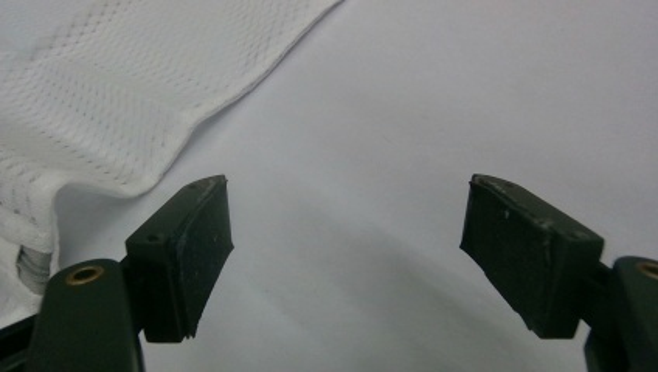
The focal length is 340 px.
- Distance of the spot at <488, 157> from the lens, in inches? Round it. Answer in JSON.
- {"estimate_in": 6}
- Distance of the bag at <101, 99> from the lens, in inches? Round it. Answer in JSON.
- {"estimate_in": 7}
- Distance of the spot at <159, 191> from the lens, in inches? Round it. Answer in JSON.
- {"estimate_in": 6}
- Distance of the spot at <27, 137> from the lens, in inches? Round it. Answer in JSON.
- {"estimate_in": 7}
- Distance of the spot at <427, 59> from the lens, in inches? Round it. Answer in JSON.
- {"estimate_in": 8}
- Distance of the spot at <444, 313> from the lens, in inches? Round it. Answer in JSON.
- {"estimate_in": 5}
